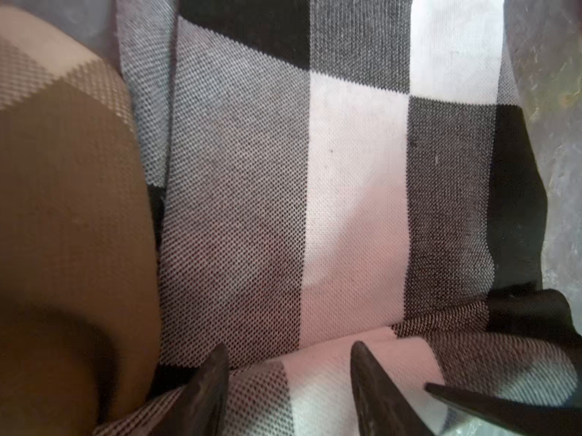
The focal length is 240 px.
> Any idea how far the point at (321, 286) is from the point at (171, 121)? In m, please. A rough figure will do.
The distance is about 0.12 meters.
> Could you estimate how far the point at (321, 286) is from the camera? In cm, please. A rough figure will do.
Close to 15 centimeters.
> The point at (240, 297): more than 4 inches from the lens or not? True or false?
True
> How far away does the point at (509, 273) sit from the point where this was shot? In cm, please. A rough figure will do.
That's 20 centimeters.
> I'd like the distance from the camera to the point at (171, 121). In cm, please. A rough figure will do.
I'd say 12 centimeters.
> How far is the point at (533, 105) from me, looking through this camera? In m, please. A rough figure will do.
Approximately 0.24 meters.
